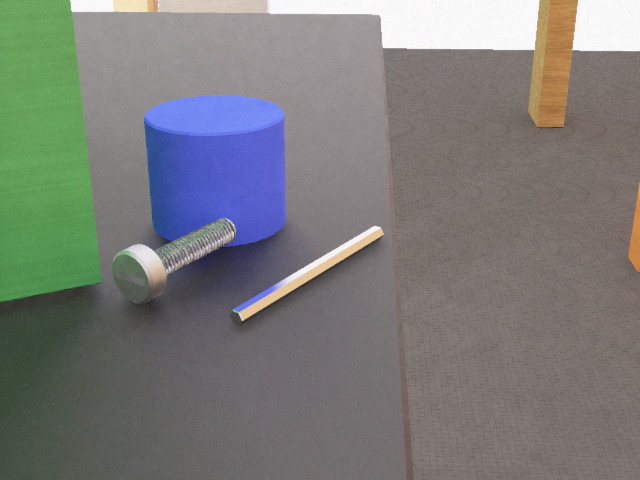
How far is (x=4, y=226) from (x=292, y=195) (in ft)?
0.455

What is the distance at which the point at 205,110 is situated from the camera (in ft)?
1.137

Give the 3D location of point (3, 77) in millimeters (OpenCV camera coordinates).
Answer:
(-95, -49, 267)

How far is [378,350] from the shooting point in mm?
270

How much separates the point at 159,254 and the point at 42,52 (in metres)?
0.075

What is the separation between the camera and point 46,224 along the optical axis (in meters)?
0.290

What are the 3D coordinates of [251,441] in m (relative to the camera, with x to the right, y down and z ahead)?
(-0.018, 0.052, 0.229)

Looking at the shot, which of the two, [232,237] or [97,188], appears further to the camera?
[97,188]

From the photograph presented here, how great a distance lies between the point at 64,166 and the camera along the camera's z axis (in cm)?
28.5

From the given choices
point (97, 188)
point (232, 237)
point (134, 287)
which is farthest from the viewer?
point (97, 188)

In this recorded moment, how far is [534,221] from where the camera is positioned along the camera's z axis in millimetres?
2488

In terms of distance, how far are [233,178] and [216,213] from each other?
0.015 metres

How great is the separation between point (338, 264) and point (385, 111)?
0.689 feet

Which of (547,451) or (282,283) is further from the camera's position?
(547,451)

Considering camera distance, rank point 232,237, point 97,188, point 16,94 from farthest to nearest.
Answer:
point 97,188 → point 232,237 → point 16,94

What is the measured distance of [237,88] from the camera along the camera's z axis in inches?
22.02

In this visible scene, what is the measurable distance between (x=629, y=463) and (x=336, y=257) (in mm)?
1357

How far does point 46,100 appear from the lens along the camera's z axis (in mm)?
275

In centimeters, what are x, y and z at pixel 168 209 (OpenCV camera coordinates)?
(-5.8, -1.2, 33.7)

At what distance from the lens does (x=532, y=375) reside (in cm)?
176.7

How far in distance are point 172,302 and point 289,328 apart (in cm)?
4.3

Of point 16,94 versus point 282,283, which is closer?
point 16,94

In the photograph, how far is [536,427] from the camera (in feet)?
5.281
